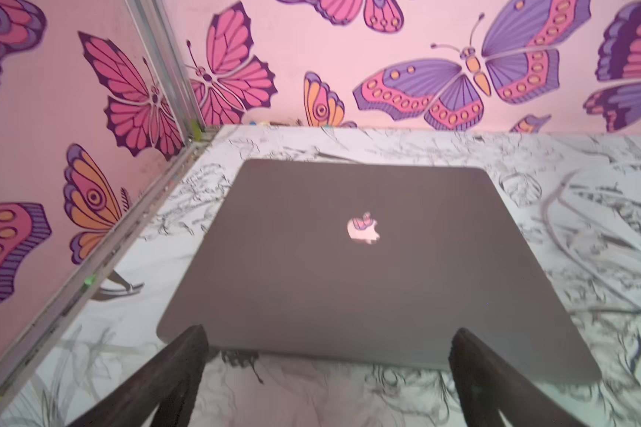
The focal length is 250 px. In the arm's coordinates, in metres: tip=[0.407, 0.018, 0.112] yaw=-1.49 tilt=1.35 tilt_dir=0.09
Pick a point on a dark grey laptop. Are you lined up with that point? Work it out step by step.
Dark grey laptop: at (369, 259)
Where the gripper would land, going straight down: (331, 413)
Offset right in the image ~ 0.034 m
Offset up in the image ~ 0.100 m
Image right, in the arm's axes = (cos(yaw), sin(yaw)) = (cos(-1.49), sin(-1.49)) = (0.081, -0.997)
Image up, in the arm's axes = (-sin(yaw), cos(yaw)) = (0.997, 0.081)
Move = offset right * image right + offset up * image up = 0.034 * (0.081, -0.997) + 0.100 * (0.997, 0.081) = (0.102, -0.026) m
New position = tip + move = (0.407, 0.018) + (0.102, -0.026) = (0.509, -0.008) m
Length of the move = sqrt(0.102**2 + (-0.026)**2) = 0.105 m
Lined up (within 0.02 m)? 0.105 >= 0.02, so no
